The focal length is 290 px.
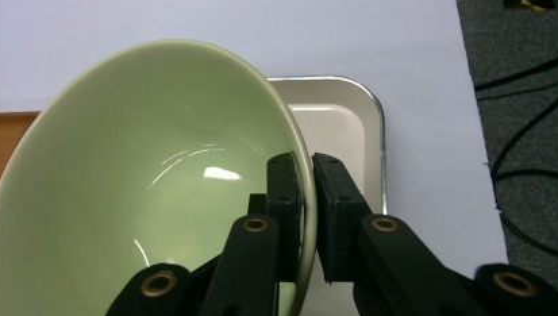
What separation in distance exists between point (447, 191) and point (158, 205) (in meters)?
0.162

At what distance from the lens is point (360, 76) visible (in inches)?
7.45

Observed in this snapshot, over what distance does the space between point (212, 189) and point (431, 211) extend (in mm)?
120

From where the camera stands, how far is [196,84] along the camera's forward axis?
142 millimetres

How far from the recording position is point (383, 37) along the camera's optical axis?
0.651ft

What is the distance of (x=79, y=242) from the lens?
0.151 meters

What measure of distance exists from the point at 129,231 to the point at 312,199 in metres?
0.134

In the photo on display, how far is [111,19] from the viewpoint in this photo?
10.44 inches

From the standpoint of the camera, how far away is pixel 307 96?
18.0cm

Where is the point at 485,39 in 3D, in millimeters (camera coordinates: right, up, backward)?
(634, 363, -900)

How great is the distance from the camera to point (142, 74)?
0.138 m

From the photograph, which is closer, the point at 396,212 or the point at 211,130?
the point at 396,212

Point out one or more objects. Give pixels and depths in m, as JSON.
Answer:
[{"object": "green bowl", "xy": [153, 193], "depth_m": 0.177}, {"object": "white dish", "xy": [342, 126], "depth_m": 0.175}]

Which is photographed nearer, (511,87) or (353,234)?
(353,234)

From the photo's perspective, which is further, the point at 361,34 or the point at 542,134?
the point at 542,134

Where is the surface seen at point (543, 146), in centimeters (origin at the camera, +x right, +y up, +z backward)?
(67.6, 2.9, -74.9)

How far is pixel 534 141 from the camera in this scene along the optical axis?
0.758 m

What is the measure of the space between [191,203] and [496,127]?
89.5 cm
